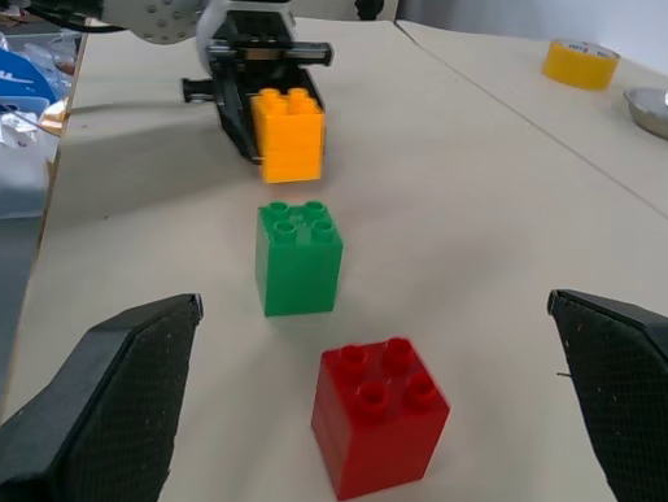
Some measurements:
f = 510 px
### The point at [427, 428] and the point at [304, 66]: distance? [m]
roughly 0.271 metres

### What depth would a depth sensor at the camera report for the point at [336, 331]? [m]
roughly 0.230 metres

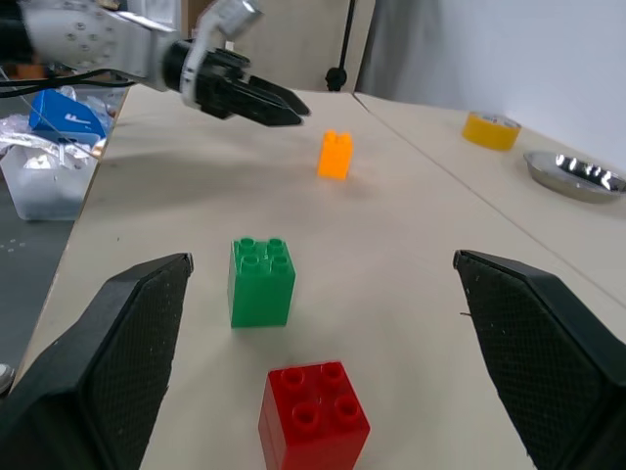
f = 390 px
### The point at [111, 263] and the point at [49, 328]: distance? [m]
roughly 0.060 metres

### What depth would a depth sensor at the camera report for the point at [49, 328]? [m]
roughly 0.193 metres

